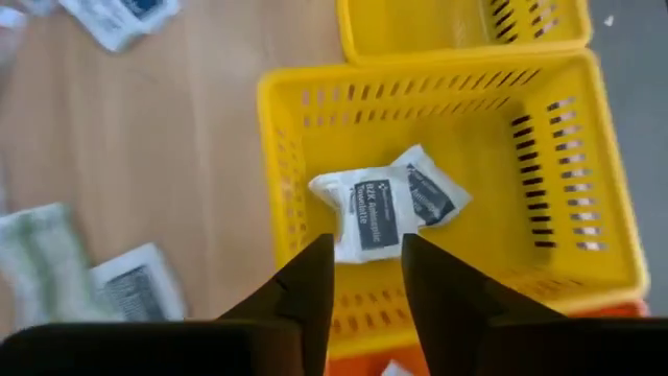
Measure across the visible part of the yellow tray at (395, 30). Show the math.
True size ≈ 11.3 cm
Edges: (340, 32), (591, 32)
Size in the image = 591 − 340 = 251 px
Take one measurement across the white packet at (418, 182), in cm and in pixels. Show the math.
True size ≈ 4.4 cm
Edges: (396, 160), (452, 217)
Size in the image = √((452 − 396)² + (217 − 160)²) = 80 px
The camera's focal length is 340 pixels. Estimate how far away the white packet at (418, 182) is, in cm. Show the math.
Depth = focal length × true size ÷ size in the image = 340 × 4.4 ÷ 80 = 18.7 cm
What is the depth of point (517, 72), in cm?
16.0
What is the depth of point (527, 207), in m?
0.195
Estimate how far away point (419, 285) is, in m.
0.087
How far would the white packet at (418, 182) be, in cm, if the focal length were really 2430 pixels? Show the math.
Depth = focal length × true size ÷ size in the image = 2430 × 4.4 ÷ 80 = 133.7 cm
